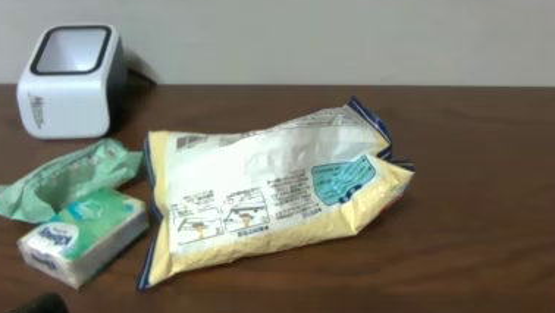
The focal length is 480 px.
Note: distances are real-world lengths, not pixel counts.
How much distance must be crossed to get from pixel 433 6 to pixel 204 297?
0.418m

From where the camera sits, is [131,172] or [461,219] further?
[131,172]

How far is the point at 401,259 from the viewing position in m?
0.333

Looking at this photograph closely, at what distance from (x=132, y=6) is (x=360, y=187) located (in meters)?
0.377

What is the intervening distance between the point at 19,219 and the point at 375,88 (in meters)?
0.405

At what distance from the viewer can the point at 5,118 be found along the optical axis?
1.803 feet

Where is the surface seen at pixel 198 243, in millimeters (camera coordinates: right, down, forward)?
(-51, 57, 315)

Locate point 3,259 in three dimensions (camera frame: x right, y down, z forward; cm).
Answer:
(-19.6, 7.4, 35.2)

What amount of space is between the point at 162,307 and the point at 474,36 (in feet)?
1.521

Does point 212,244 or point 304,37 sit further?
point 304,37

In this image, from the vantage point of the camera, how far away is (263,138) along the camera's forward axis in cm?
33.9

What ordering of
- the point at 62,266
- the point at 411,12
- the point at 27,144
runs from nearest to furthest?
the point at 62,266 < the point at 27,144 < the point at 411,12

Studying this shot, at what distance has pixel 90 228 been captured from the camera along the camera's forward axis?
1.088ft

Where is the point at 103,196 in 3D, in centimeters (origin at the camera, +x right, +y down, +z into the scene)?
(-12.9, 2.9, 36.2)

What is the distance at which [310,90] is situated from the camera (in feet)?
1.928

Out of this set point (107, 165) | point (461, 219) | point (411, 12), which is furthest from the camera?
point (411, 12)

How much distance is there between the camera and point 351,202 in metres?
0.344

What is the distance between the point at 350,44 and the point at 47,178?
36.4 centimetres

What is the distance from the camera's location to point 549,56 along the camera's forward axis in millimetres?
560

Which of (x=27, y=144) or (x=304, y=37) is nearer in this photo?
(x=27, y=144)

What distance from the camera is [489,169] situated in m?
0.426

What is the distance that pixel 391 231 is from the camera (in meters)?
0.360

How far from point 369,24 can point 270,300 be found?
0.371 m
